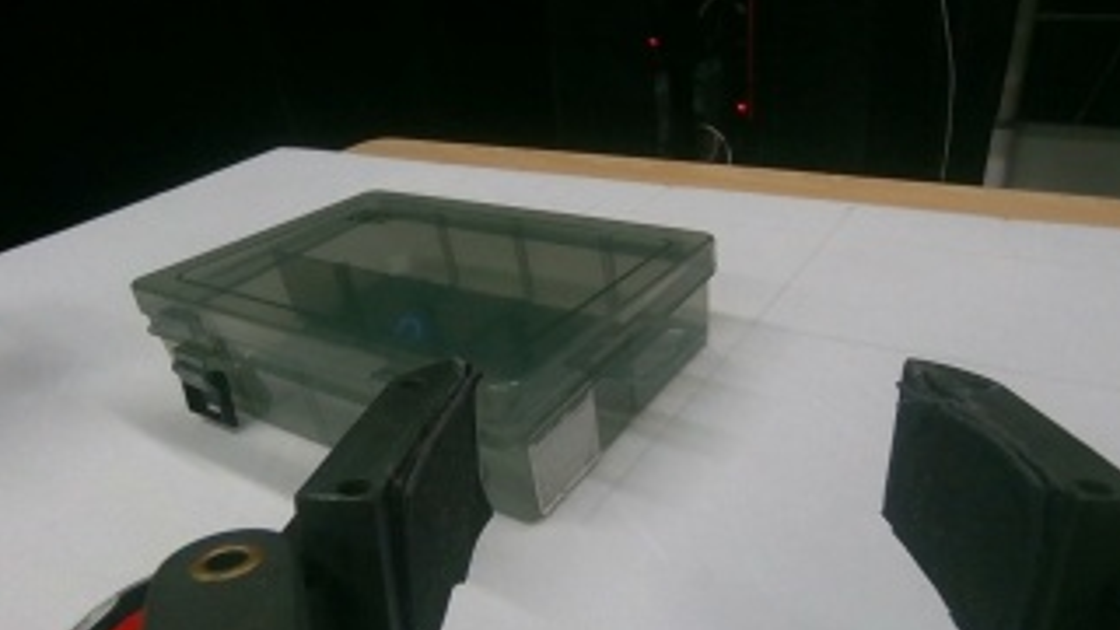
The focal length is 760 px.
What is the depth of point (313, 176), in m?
0.591
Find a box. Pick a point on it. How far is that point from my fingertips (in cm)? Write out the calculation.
Where the fingertips would meet: pixel (685, 439), depth ≈ 11.2 cm
Box: pixel (572, 362), depth ≈ 23.4 cm
Forward = object depth - fingertip depth = 23.4 - 11.2 = 12.2 cm
Right of the fingertips ≈ -2.5 cm
Down from the fingertips ≈ -1.7 cm
Distance = √(forward² + right² + down²) = √(12.2² + (-2.5)² + (-1.7)²) = 12.6 cm
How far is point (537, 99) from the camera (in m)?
2.013
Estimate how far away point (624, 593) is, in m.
0.214
